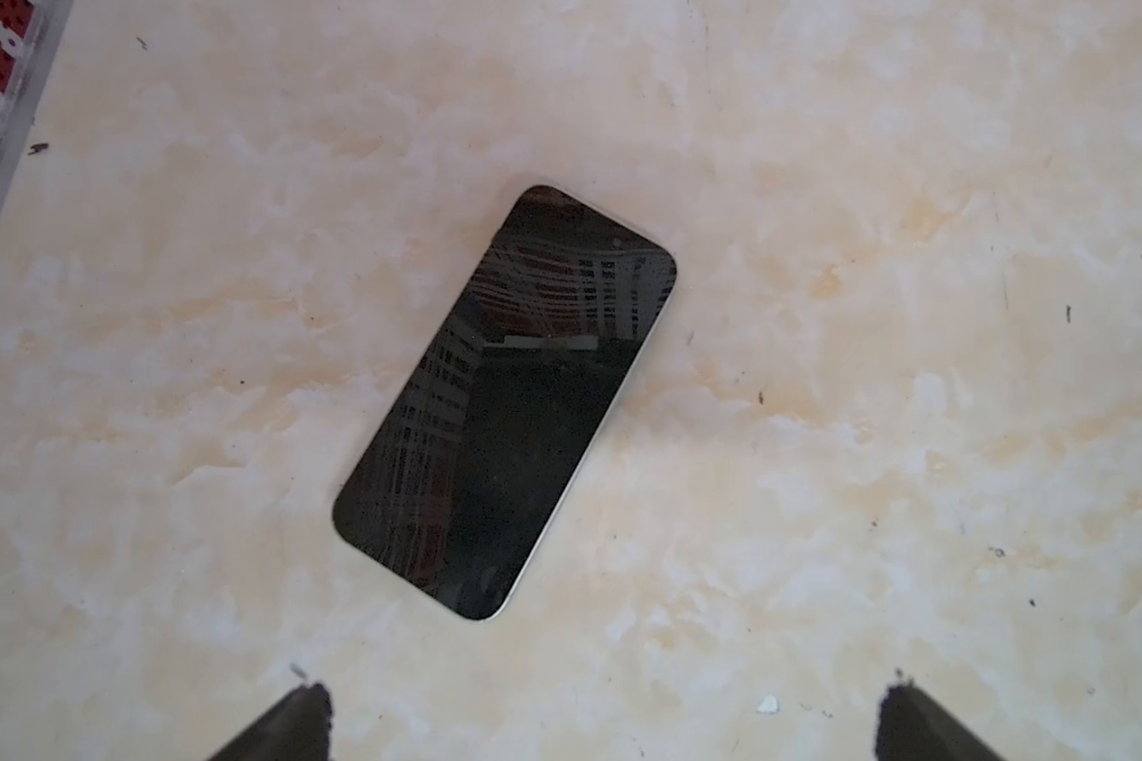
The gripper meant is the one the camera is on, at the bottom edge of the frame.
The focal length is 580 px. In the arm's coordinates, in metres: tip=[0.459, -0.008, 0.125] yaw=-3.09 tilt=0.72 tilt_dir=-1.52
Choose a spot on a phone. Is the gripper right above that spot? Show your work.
Phone: pixel (469, 462)
Spot straight below the gripper: (597, 633)
Error right in the image ≈ -0.045 m
Error up in the image ≈ 0.056 m
Image right, in the arm's axes = (cos(yaw), sin(yaw)) = (cos(-3.09), sin(-3.09)) = (-0.999, -0.052)
Image up, in the arm's axes = (-sin(yaw), cos(yaw)) = (0.052, -0.999)
Move = error right * image right + error up * image up = -0.045 * (-0.999, -0.052) + 0.056 * (0.052, -0.999) = (0.048, -0.054) m
New position = tip + move = (0.459, -0.008) + (0.048, -0.054) = (0.507, -0.062) m
Distance to move = sqrt(0.048^2 + (-0.054)^2) = 0.072 m
Lined up (within 0.02 m)? 0.072 >= 0.02, so no
